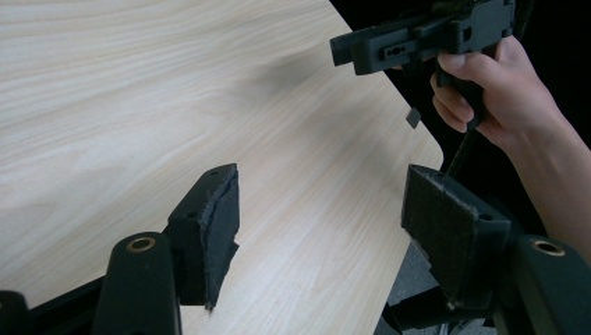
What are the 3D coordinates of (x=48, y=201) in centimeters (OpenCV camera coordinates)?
(-14.1, 2.0, 17.1)

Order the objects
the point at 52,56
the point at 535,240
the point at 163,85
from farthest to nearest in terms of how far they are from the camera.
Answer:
the point at 163,85 → the point at 52,56 → the point at 535,240

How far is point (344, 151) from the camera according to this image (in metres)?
0.35

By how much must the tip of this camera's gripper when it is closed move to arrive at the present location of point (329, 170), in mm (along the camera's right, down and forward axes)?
(27, -2, 205)

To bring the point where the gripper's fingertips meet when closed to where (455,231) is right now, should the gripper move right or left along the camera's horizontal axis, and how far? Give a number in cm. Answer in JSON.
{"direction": "right", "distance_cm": 2.9}

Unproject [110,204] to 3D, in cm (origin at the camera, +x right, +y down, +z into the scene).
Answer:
(-11.5, 2.4, 18.9)

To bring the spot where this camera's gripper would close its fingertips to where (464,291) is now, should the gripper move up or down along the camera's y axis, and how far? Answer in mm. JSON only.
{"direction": "down", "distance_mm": 23}

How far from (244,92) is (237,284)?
0.570 feet

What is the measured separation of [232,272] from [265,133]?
131 millimetres

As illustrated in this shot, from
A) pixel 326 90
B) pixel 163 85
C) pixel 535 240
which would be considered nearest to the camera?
pixel 535 240

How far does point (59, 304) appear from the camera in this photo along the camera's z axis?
2.20 inches

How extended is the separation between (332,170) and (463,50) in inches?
6.37

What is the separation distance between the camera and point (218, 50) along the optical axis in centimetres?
29.5

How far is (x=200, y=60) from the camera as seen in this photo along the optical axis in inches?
10.89

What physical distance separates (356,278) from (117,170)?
217 mm

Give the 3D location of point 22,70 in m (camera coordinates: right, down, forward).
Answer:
(-0.173, -0.061, 0.191)

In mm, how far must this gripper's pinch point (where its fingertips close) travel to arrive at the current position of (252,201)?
146

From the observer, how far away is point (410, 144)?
441 millimetres

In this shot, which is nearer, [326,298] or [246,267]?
[246,267]

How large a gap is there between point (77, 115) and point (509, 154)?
1.152 feet

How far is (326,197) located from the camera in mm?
300

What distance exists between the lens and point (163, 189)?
0.21 m

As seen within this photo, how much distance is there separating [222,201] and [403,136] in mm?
404

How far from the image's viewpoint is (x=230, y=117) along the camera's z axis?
10.65 inches

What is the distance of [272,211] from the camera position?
25.6cm

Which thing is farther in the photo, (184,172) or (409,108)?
(409,108)

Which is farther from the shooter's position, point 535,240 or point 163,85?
point 163,85
